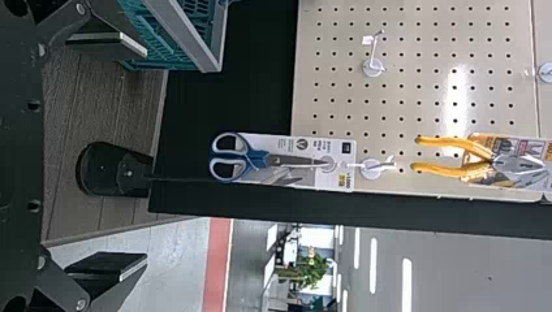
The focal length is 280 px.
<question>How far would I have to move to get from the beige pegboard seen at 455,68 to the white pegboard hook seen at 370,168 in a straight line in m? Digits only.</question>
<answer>0.232</answer>
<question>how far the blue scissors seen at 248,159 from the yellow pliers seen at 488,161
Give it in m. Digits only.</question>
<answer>0.323</answer>
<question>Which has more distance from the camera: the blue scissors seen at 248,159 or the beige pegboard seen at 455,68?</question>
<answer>beige pegboard</answer>
